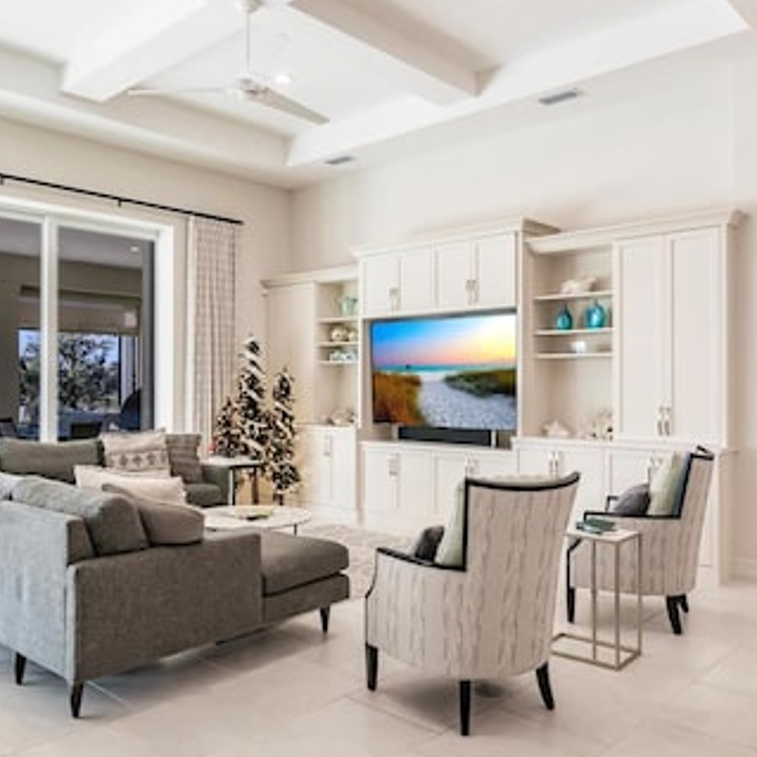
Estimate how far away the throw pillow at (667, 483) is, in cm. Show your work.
Edges: (675, 451), (661, 516)
Actual size ≈ 35.0 cm
Apparent size = √((675 - 661)² + (516 - 451)²) = 66 px
Focal length ≈ 780 px
Depth = focal length · actual size / apparent size = 780 · 35.0 / 66 = 413.6 cm
